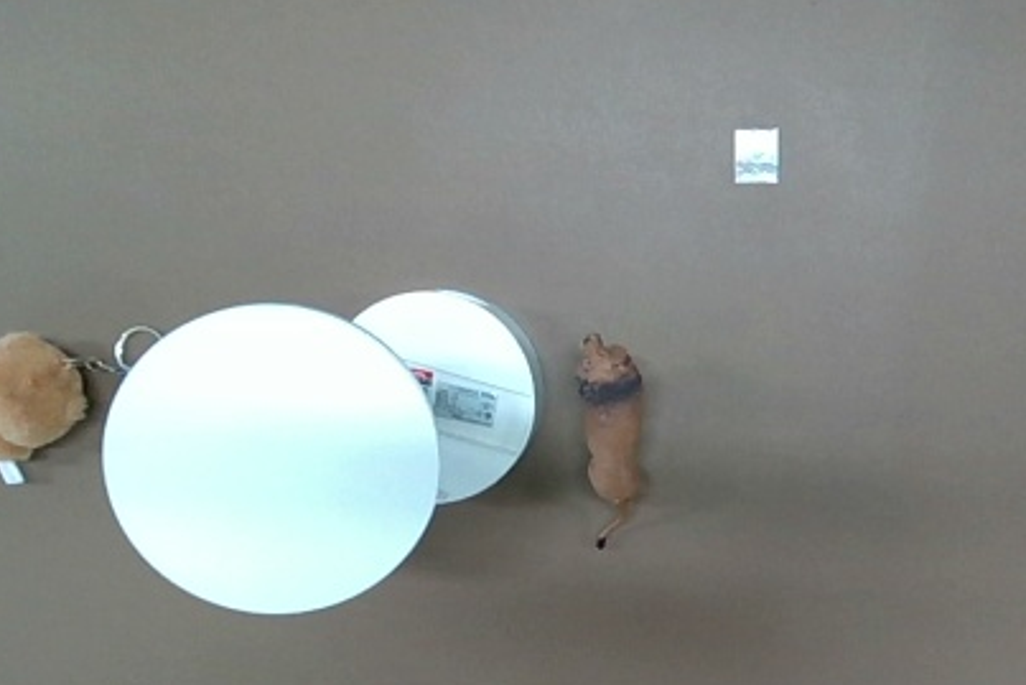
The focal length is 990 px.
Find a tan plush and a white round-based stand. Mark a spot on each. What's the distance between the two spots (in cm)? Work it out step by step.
Tan plush: pixel (14, 395), depth ≈ 54.5 cm
White round-based stand: pixel (472, 357), depth ≈ 53.7 cm
Gap across the image ≈ 25.8 cm
Depth gap = 54.5 − 53.7 = 0.8 cm
Distance = √(gap across the image² + depth gap²) = √(25.8² + 0.8²) = 25.8 cm
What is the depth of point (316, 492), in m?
0.362
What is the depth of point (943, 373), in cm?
56.0
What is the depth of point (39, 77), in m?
0.550
